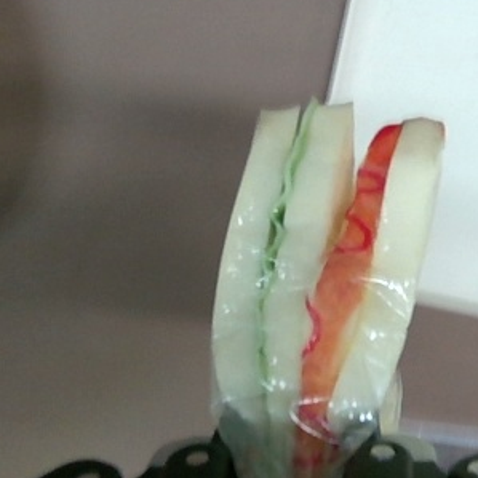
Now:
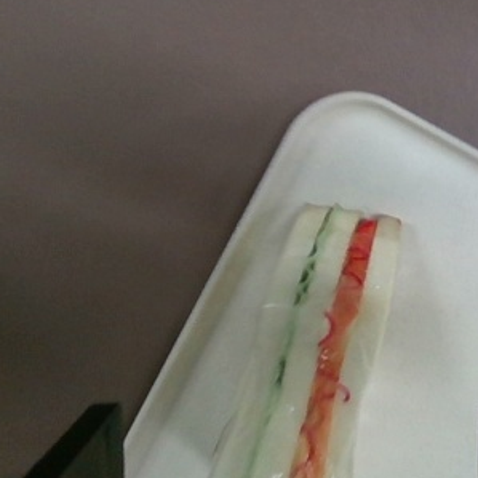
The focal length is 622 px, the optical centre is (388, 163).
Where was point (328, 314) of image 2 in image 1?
moved
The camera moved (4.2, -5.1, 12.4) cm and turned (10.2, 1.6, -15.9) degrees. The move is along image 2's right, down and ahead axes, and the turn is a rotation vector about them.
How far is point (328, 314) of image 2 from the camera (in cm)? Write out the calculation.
Match in image 1: it moved, so can't triangulate
Estimated depth: about 28.0 cm
